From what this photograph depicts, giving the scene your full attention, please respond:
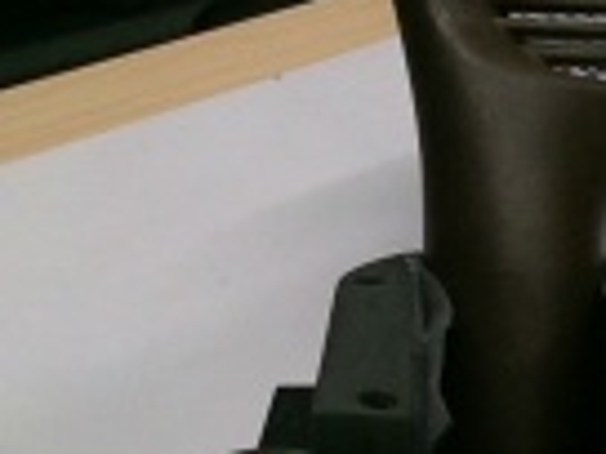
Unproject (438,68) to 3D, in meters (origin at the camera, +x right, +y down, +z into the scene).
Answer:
(0.015, -0.016, 0.103)

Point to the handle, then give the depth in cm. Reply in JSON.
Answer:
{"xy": [514, 340], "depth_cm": 9.7}

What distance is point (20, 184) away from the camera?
36.6 centimetres

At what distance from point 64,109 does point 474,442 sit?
1.263ft

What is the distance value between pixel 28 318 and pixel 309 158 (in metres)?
0.118

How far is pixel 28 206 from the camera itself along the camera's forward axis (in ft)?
1.165

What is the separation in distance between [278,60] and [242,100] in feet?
0.257

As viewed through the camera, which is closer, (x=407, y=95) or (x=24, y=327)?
(x=24, y=327)

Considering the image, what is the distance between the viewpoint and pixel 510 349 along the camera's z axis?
0.097 m

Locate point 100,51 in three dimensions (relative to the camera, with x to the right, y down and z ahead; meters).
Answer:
(-0.374, -0.328, 1.963)

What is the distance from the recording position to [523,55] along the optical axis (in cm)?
10.2

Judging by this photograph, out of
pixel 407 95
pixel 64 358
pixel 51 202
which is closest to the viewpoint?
pixel 64 358

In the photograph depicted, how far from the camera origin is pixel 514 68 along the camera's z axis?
3.97 inches

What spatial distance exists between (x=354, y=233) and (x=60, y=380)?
0.345 ft

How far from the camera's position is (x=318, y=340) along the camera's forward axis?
0.285 m

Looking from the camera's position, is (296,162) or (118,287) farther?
(296,162)

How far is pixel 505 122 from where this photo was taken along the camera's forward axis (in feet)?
0.326

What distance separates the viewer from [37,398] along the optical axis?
0.276 meters
